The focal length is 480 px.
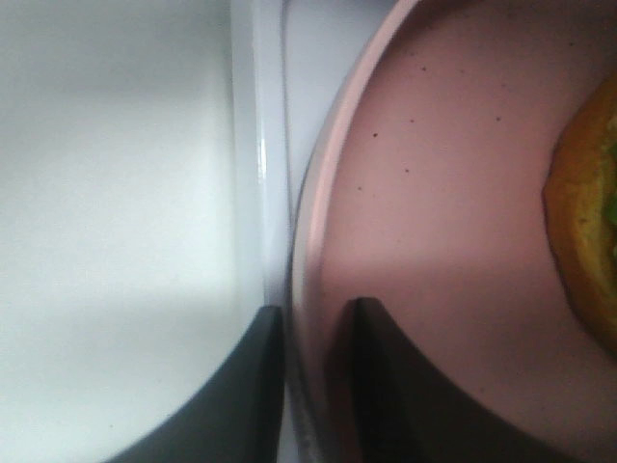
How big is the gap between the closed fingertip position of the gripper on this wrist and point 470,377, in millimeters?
48

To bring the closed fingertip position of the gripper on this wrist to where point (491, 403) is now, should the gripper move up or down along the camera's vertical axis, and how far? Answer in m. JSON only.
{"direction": "down", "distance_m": 0.021}

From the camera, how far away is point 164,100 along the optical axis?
0.535ft

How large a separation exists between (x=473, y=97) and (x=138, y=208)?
11.0cm

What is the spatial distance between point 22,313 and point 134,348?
0.034 m

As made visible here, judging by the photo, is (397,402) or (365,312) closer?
(397,402)

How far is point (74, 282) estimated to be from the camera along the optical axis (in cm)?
15.1

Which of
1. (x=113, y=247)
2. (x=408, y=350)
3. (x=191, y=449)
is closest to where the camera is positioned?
(x=191, y=449)

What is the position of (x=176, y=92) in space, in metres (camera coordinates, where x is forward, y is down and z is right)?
(0.165, -0.041, -0.045)

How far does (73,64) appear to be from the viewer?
0.154 metres

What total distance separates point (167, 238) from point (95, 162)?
33 millimetres

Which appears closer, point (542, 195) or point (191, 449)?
point (191, 449)

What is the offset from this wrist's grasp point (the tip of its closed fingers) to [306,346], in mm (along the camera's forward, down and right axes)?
(-16, -2, -1)

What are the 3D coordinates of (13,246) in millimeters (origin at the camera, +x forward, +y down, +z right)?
(146, 10, -89)

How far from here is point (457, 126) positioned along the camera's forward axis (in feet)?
0.456

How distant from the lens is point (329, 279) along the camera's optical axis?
12.0 centimetres

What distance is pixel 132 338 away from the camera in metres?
0.156

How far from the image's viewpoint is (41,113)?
0.151 m

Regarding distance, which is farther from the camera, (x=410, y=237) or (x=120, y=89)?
(x=120, y=89)

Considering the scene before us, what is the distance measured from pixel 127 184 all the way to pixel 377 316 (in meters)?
0.096

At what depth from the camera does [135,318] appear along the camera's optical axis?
0.156m

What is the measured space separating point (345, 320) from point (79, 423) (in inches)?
3.86

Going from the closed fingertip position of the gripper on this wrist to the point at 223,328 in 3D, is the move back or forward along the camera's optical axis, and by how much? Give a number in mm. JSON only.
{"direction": "forward", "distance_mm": 45}

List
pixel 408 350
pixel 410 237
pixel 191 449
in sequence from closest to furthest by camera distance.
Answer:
pixel 191 449 → pixel 408 350 → pixel 410 237

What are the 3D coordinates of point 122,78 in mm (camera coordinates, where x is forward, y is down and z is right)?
(159, -44, -61)

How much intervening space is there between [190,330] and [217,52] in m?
0.096

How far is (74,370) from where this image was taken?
0.150 meters
